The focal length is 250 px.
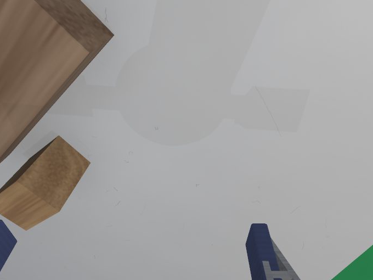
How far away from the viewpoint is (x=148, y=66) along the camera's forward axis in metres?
0.17

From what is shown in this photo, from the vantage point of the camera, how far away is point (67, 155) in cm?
21.0

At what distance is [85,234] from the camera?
0.29m

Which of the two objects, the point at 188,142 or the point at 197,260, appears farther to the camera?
the point at 197,260

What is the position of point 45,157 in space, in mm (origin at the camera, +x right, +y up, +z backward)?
(-107, -13, -193)

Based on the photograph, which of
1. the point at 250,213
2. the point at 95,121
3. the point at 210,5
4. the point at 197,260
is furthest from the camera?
the point at 197,260

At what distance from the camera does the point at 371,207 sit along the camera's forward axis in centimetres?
22.2

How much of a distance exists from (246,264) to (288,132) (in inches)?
7.18

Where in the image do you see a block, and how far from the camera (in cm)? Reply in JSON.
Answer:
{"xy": [34, 59], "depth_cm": 13.4}

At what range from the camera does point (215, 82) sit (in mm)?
172

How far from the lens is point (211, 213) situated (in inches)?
9.81

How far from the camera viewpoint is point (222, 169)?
0.21m

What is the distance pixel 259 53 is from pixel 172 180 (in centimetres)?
12.9

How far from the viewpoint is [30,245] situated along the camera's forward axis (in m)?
0.32

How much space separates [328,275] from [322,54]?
25.7 centimetres

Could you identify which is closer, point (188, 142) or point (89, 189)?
point (188, 142)

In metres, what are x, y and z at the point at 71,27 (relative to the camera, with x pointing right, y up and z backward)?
(-0.058, 0.057, -0.129)

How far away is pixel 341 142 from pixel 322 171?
29 millimetres
